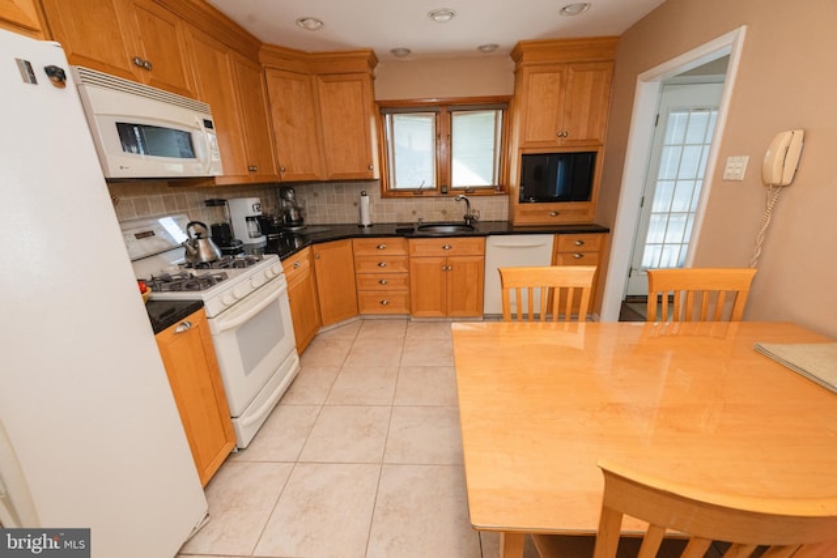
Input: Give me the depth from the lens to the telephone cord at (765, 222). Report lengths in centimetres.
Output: About 152.3 centimetres from the camera.
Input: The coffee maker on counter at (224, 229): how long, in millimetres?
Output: Approximately 343 millimetres.
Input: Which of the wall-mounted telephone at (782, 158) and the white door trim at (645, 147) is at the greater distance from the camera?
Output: It's the white door trim.
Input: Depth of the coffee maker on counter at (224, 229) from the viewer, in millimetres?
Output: Close to 2258 millimetres.
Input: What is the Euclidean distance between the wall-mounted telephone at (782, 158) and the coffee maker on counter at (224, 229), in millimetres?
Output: roughly 2607 millimetres
